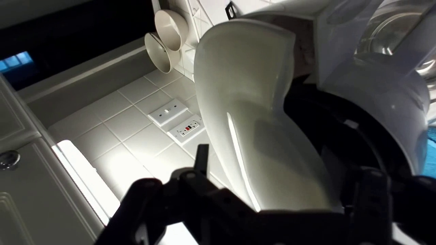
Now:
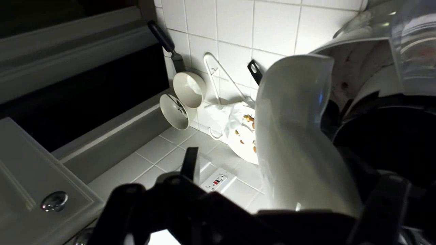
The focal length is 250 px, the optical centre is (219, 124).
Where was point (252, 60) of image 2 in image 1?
[230, 2]
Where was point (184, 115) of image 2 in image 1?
[168, 57]
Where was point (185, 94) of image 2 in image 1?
[167, 35]
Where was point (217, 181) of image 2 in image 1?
[189, 127]
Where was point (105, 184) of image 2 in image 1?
[85, 119]
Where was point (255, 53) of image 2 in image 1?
out of view
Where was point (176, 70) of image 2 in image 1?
[160, 8]
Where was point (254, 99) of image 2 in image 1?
hidden
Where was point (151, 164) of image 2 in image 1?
[130, 103]
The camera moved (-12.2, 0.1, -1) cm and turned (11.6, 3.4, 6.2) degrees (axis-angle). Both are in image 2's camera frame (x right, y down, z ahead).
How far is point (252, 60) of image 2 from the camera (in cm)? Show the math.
In image 1: (230, 2)
Lens distortion: small
Without the rotation = (230, 2) rotated by (-11.6, -3.4, -6.2) degrees = (205, 60)
Parallax in x = 205 - 252 = -47 px
Pixels from centre = 205 - 219 = -14 px
Depth = (focal length × move right - pixels from centre × move ahead) / parallax = (250 × (-12.2) - (-14) × (-1)) / (-47) = (-3050 - 14) / (-47) = -3064 / (-47) = 65.2 cm
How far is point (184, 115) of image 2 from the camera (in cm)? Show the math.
In image 1: (168, 57)
Lens distortion: small
Without the rotation = (168, 57) rotated by (-11.6, -3.4, -6.2) degrees = (150, 115)
Parallax in x = 150 - 184 = -34 px
Pixels from centre = 150 - 219 = -69 px
Depth = (focal length × move right - pixels from centre × move ahead) / parallax = (250 × (-12.2) - (-69) × (-1)) / (-34) = (-3050 - 69) / (-34) = -3119 / (-34) = 91.7 cm
